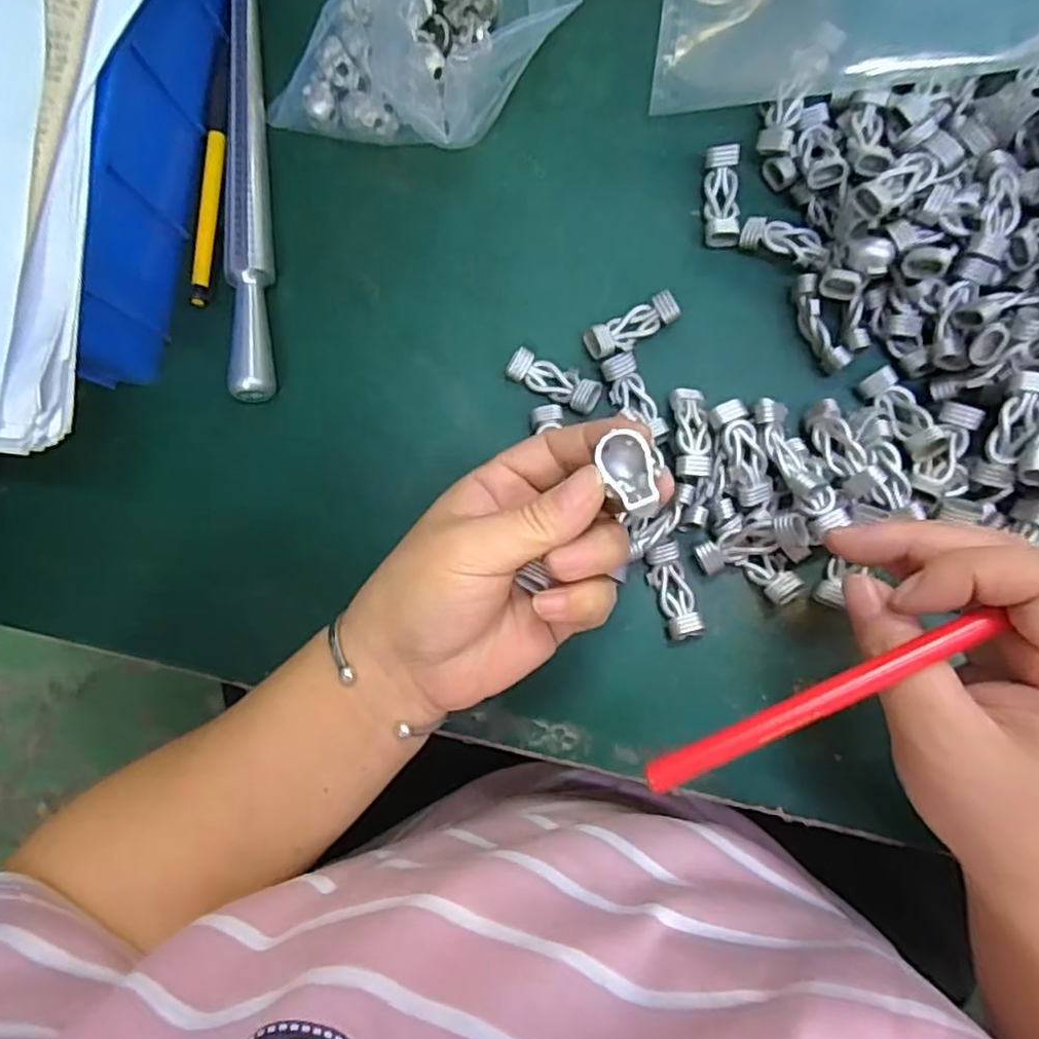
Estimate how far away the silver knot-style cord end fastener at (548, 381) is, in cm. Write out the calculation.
Edge pixels: (509, 359), (600, 403)
Physical span across the line of sight ≈ 4.8 cm
Span in the image = √((600 − 509)² + (403 − 359)²) = 101 px
Focal length ≈ 660 px
Distance from the camera = focal length × physical span ÷ span in the image = 660 × 4.8 ÷ 101 = 31.4 cm
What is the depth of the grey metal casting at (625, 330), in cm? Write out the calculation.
Edge pixels: (587, 351), (678, 305)
Physical span across the line of sight ≈ 4.8 cm
Span in the image = √((678 − 587)² + (351 − 305)²) = 102 px
Distance from the camera = focal length × physical span ÷ span in the image = 660 × 4.8 ÷ 102 = 31.1 cm
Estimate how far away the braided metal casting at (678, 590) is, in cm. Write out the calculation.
Edge pixels: (656, 545), (688, 639)
Physical span across the line of sight ≈ 4.5 cm
Span in the image = √((688 − 656)² + (639 − 545)²) = 99 px
Distance from the camera = focal length × physical span ÷ span in the image = 660 × 4.5 ÷ 99 = 30.0 cm
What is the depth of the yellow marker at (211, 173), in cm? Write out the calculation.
Edge pixels: (227, 39), (198, 308)
Physical span across the line of sight ≈ 14.0 cm
Span in the image = √((227 − 198)² + (308 − 39)²) = 271 px
Distance from the camera = focal length × physical span ÷ span in the image = 660 × 14.0 ÷ 271 = 34.1 cm
